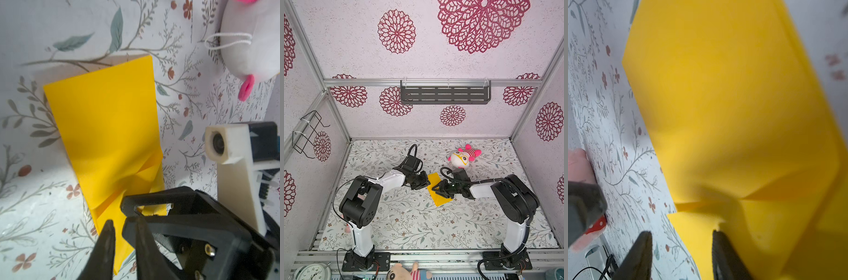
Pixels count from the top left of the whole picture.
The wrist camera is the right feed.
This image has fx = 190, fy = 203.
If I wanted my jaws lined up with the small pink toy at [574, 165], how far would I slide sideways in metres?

left by 0.234 m

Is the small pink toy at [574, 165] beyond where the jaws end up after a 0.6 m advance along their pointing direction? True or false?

false

